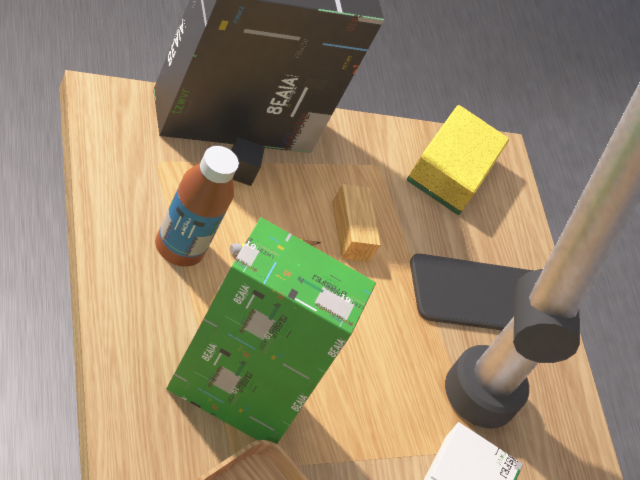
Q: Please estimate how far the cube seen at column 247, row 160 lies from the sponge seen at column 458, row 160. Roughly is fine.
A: 0.2 m
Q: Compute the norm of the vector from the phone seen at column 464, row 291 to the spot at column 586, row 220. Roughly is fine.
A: 0.3 m
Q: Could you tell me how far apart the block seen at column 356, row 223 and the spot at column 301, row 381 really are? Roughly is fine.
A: 0.3 m
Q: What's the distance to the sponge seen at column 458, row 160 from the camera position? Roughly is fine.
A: 1.5 m
